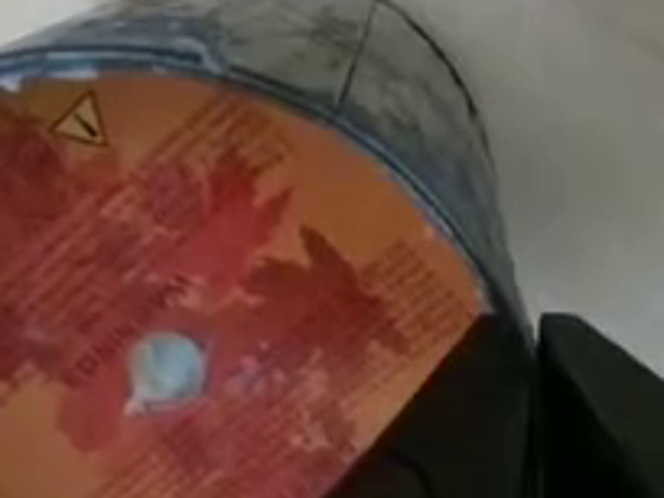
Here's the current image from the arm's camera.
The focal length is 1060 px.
The distance between the lens and pixel (x=431, y=265) is 12 centimetres.
In camera coordinates, pixel (x=53, y=255) has a depth of 13 centimetres.
Between pixel (x=209, y=441) and pixel (x=642, y=157), the distance is 8 centimetres.
The estimated depth of pixel (x=209, y=441) from the camera is 13 centimetres.
Of pixel (x=581, y=47) and pixel (x=519, y=473), the one in front from the camera's view is pixel (x=519, y=473).
The distance from pixel (x=590, y=190) to pixel (x=519, y=473) is 11 centimetres.
In camera coordinates, pixel (x=642, y=157) has a depth of 16 centimetres.
Pixel (x=590, y=190) sits 17 centimetres from the camera.
